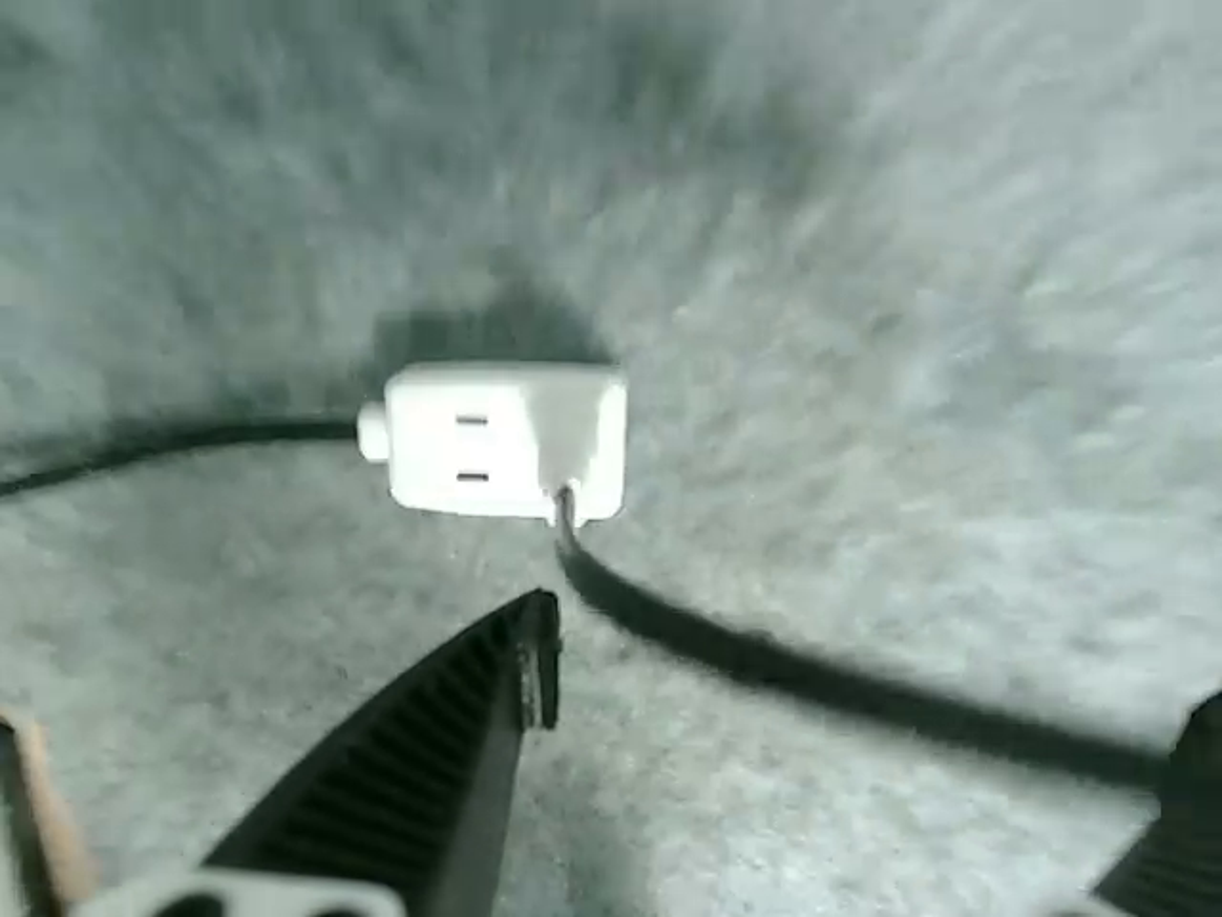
Quick question, how long is the socket seen at (499,446)? Tell me briefly. Answer: The longest measurement of the socket seen at (499,446) is around 5.6 centimetres.
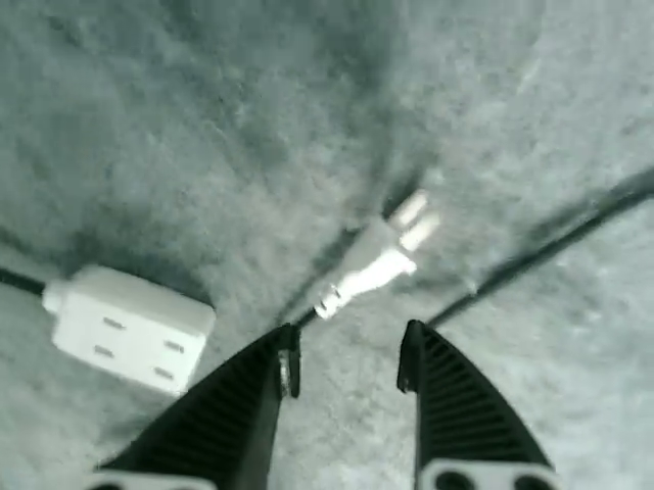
Quick question, how long is the white outlet block seen at (128,329)? Tell me briefly. Answer: The longest measurement of the white outlet block seen at (128,329) is around 5.9 centimetres.
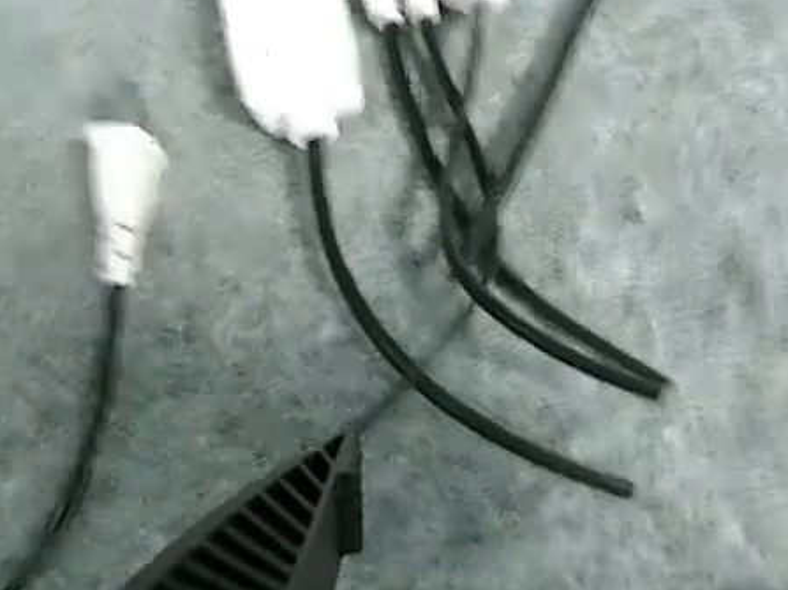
Quick question, how long is the small white plug seen at (122,199)? Tell me briefly. Answer: The longest measurement of the small white plug seen at (122,199) is around 3.6 centimetres.
